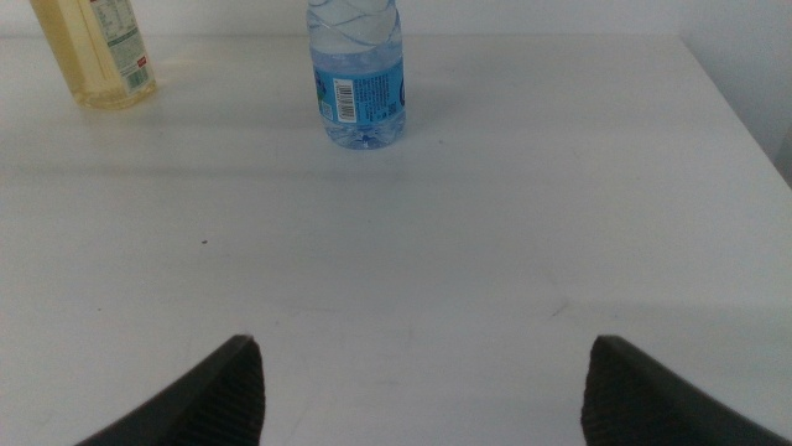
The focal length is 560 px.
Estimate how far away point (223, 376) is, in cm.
9.5
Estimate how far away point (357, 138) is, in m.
0.413
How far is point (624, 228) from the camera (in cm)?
33.5
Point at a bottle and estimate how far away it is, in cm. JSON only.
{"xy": [353, 25], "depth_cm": 36.7}
